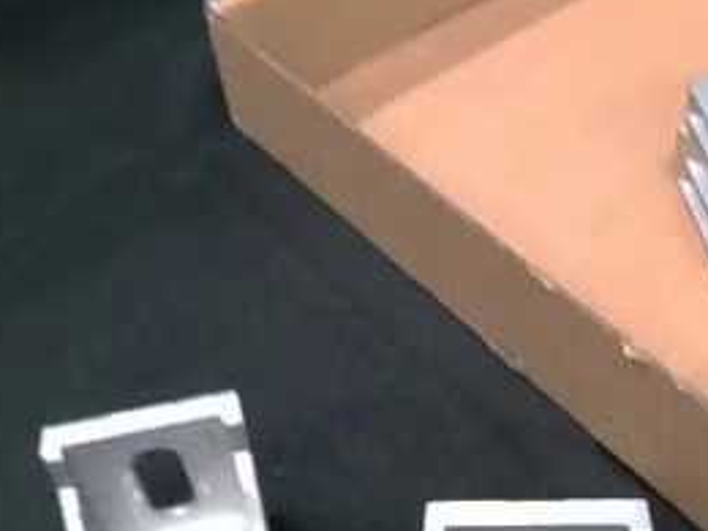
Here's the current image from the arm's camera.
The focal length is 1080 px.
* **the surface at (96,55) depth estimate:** 34.3 centimeters
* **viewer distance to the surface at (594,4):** 34.3 centimeters
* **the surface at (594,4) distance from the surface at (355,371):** 16.3 centimeters
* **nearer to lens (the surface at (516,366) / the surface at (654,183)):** the surface at (516,366)
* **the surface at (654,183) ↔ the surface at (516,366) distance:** 7.5 centimeters
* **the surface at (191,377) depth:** 25.4 centimeters
